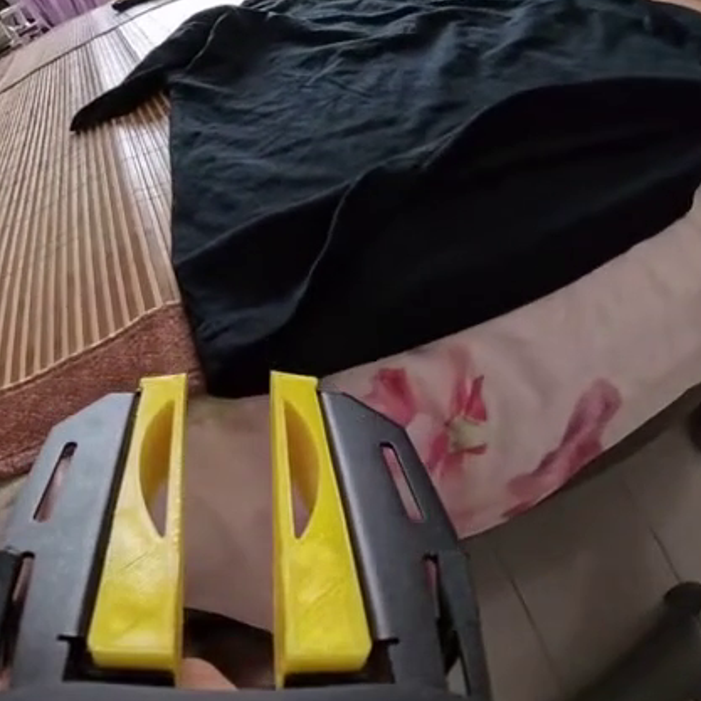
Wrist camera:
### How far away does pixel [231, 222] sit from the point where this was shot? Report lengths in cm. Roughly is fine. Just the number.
34

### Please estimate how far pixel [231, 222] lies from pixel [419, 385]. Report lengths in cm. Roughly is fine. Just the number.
19

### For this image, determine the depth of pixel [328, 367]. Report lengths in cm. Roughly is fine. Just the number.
26

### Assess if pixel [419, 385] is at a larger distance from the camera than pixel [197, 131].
No

